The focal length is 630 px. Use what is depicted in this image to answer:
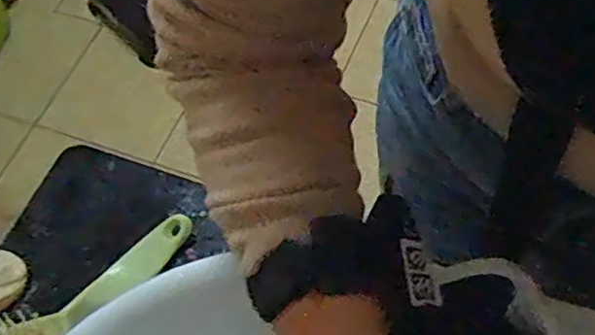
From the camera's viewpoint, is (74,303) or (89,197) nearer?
(74,303)

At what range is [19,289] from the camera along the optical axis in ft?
1.537

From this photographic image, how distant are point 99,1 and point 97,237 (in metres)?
1.207

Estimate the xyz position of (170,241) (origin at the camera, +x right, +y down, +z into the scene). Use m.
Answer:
(-0.089, 0.054, 0.464)

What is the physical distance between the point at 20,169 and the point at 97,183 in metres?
1.139

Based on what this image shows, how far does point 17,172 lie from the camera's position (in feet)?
5.028

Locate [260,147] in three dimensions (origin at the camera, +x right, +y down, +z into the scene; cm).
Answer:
(-1.6, -0.8, 29.0)

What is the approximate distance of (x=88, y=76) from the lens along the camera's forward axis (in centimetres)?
161.6

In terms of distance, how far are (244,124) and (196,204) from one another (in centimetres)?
20.5

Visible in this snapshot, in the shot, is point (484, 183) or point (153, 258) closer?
point (484, 183)

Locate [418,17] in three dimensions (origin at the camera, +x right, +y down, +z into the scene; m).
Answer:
(0.083, -0.101, 0.432)

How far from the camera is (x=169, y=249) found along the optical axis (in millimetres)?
463

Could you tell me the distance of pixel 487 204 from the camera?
0.379 m

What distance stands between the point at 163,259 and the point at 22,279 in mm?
100

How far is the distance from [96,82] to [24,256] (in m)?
1.211

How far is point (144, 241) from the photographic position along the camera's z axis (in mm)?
466

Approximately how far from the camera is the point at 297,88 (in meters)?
0.301

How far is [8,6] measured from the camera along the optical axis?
5.724ft

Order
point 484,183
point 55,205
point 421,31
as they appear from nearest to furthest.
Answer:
point 484,183
point 421,31
point 55,205

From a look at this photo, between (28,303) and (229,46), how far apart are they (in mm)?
282

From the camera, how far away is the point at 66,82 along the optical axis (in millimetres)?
1588

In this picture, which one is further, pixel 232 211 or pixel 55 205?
pixel 55 205

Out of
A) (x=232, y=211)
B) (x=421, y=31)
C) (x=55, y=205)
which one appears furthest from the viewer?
(x=55, y=205)
